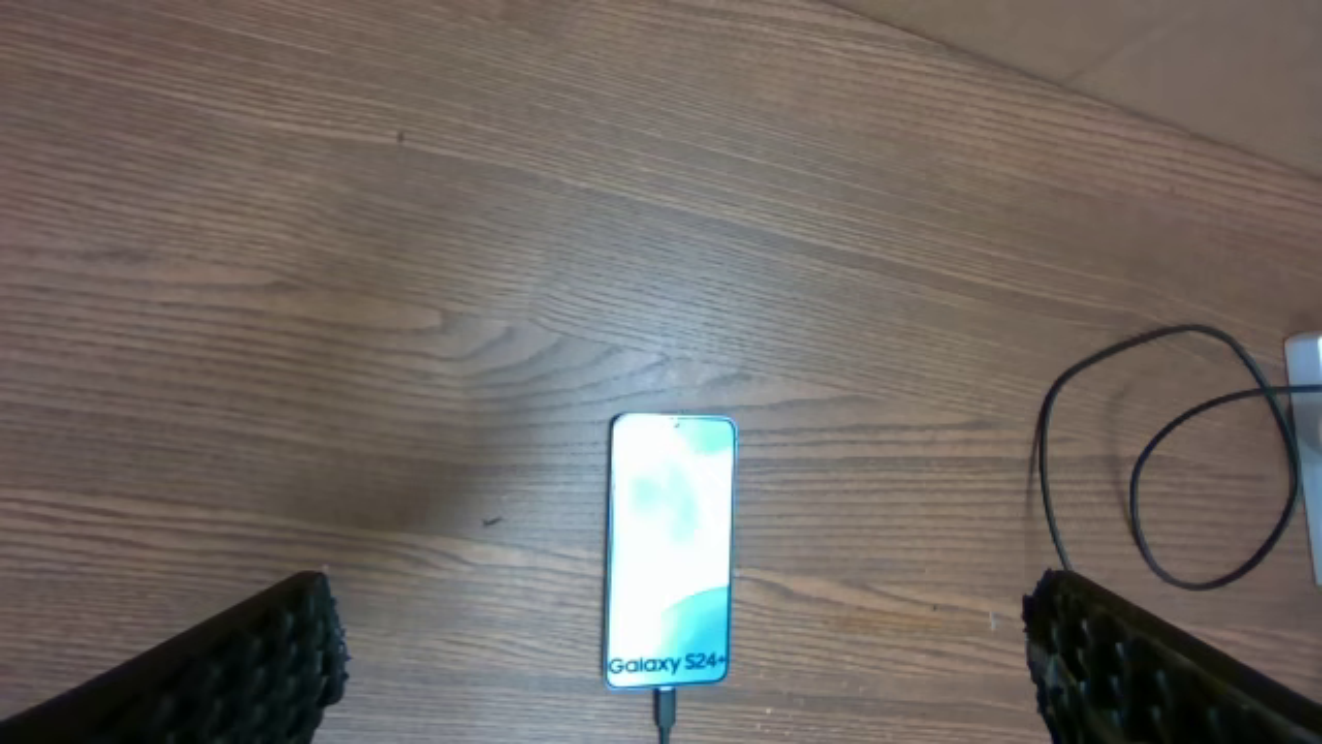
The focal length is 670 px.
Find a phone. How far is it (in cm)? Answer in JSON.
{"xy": [672, 451], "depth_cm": 39.2}
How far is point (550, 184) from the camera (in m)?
0.390
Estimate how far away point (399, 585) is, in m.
0.360
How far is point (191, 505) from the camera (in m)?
0.336
